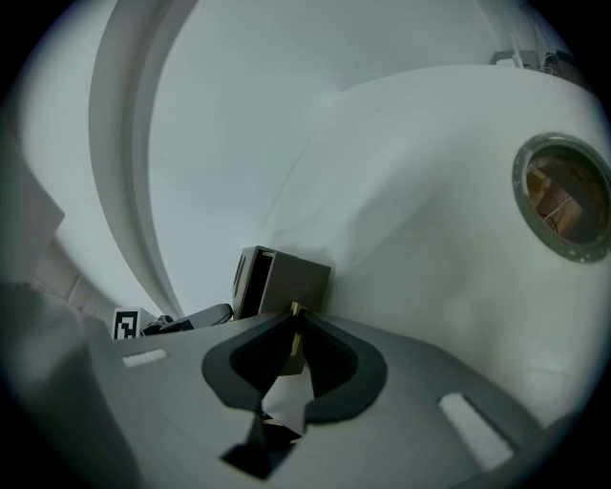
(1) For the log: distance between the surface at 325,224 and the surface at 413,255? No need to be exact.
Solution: 13 cm
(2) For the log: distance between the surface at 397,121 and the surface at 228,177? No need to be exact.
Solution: 50 cm
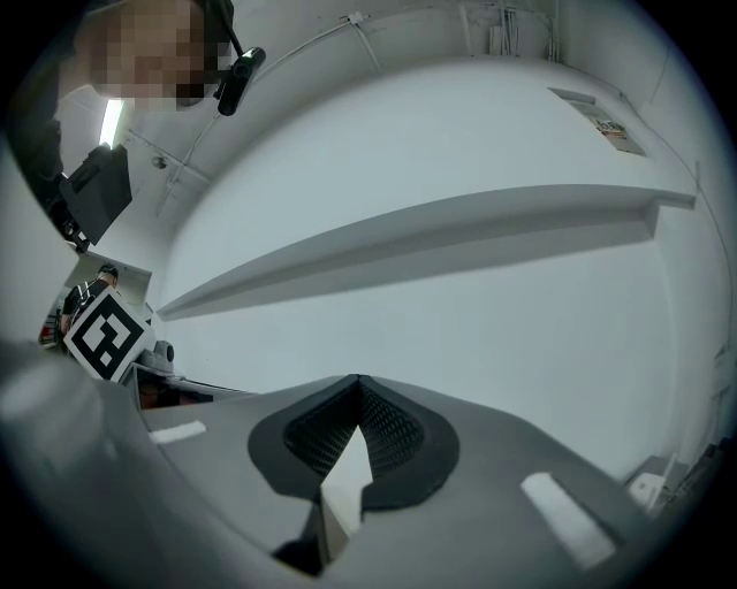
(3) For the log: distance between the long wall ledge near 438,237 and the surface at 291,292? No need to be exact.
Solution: 64 cm
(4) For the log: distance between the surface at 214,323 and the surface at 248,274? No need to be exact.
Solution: 59 cm
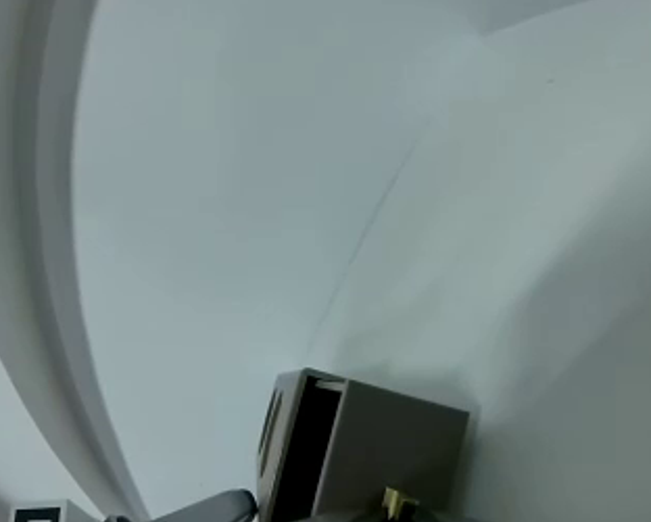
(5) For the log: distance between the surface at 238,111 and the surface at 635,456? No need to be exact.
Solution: 56 cm
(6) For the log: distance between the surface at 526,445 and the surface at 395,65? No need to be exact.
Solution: 47 cm
